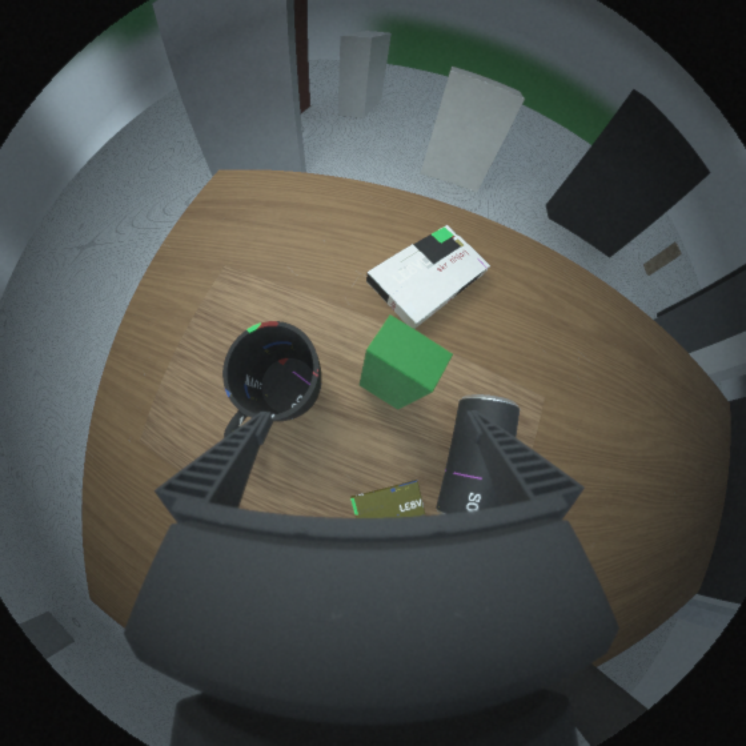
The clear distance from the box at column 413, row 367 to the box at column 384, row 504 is 78mm.
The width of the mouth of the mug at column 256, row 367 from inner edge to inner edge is 75mm.
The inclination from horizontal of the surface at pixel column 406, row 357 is 0 degrees.
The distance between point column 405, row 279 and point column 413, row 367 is 170mm.
